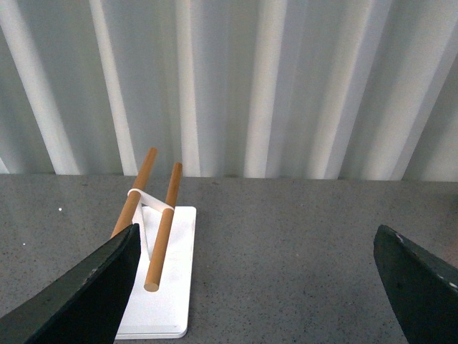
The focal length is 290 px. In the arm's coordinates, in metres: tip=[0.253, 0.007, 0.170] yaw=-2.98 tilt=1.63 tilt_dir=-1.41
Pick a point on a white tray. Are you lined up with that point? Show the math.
White tray: pixel (156, 314)
Going straight down, the gripper lands: below the image
Error right in the image ≈ -0.096 m
Error up in the image ≈ 0.170 m
Image right, in the arm's axes = (cos(yaw), sin(yaw)) = (cos(-2.98), sin(-2.98)) = (-0.987, -0.161)
Image up, in the arm's axes = (-sin(yaw), cos(yaw)) = (0.161, -0.987)
Move = error right * image right + error up * image up = -0.096 * (-0.987, -0.161) + 0.170 * (0.161, -0.987) = (0.122, -0.152) m
Goal = tip + move = (0.253, 0.007) + (0.122, -0.152) = (0.375, -0.145) m
Length of the move = sqrt(0.122^2 + (-0.152)^2) = 0.195 m
Lined up (within 0.02 m)? 0.195 >= 0.02, so no
